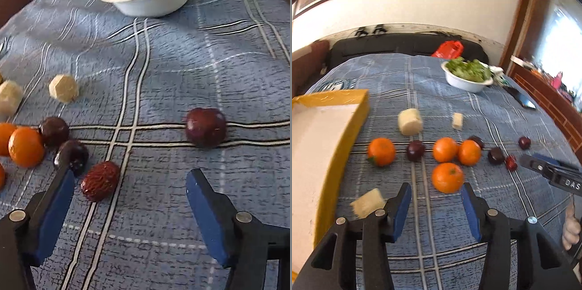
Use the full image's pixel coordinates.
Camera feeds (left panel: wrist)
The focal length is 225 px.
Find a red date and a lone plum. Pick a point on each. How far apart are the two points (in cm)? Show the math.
Red date: at (101, 181), depth ~ 14.2 cm
Lone plum: at (206, 132), depth ~ 13.8 cm
Gap in the image plane ~ 7.5 cm
Depth gap = 14.2 - 13.8 = 0.4 cm
Straight-line distance = sqrt(gap in the image plane**2 + depth gap**2) = sqrt(7.5**2 + 0.4**2) = 7.5 cm
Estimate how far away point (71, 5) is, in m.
0.492
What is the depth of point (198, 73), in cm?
20.1
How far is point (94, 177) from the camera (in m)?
0.143
